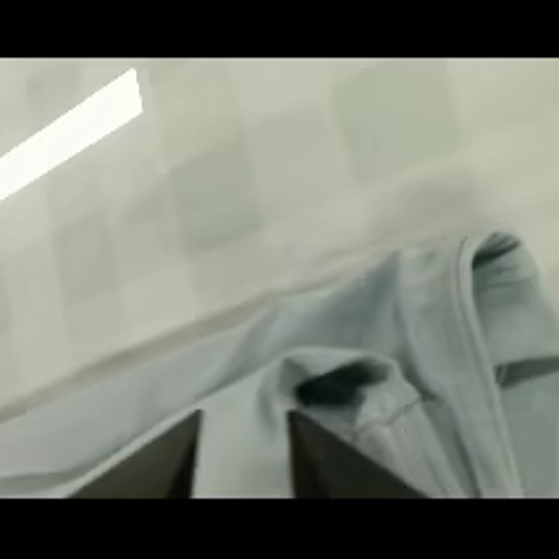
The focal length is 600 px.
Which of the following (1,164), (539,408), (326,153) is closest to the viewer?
(539,408)

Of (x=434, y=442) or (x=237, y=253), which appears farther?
(x=237, y=253)

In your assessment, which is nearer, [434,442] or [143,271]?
[434,442]

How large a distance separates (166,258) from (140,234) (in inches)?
0.73

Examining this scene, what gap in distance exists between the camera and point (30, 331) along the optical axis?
29.8cm

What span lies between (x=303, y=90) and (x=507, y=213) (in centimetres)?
9.1

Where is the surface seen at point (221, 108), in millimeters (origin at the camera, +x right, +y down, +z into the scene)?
(-24, -71, 255)

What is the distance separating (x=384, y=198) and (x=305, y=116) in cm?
4.7

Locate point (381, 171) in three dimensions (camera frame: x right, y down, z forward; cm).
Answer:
(3.6, -3.7, 21.6)

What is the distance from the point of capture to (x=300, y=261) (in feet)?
0.761

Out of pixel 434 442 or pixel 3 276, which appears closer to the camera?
pixel 434 442

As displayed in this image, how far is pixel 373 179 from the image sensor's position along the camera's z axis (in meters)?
0.217

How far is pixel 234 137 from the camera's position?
0.245 m

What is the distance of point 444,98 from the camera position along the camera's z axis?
213 millimetres

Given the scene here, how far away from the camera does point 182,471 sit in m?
0.153

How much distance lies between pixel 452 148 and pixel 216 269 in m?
0.100

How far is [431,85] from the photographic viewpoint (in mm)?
215

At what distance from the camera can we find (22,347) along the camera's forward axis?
0.987ft

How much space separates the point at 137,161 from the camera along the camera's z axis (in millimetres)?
273

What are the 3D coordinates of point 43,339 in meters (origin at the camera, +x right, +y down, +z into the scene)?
(-0.118, 0.030, 0.294)

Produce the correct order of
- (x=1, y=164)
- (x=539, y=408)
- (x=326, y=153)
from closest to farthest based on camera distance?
1. (x=539, y=408)
2. (x=326, y=153)
3. (x=1, y=164)

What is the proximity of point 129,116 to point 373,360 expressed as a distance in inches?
6.62

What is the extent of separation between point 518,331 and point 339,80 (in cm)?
11.6
